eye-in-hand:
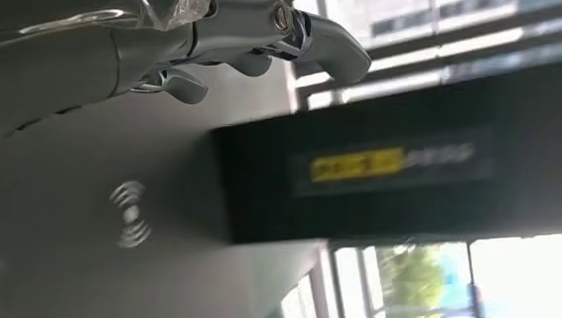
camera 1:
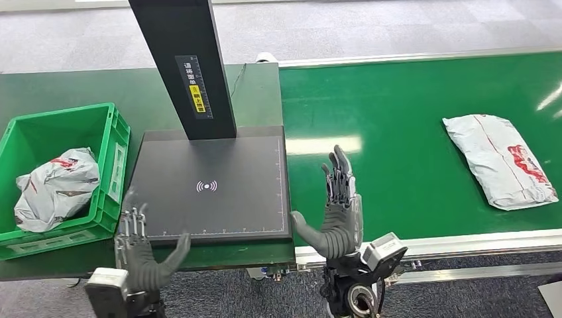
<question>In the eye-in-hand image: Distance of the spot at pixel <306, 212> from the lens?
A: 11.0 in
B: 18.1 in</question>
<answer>B: 18.1 in</answer>
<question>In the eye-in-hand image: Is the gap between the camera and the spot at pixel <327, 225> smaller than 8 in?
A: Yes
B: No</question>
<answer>B: No</answer>
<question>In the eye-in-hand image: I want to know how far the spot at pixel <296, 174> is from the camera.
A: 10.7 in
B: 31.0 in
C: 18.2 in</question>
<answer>C: 18.2 in</answer>
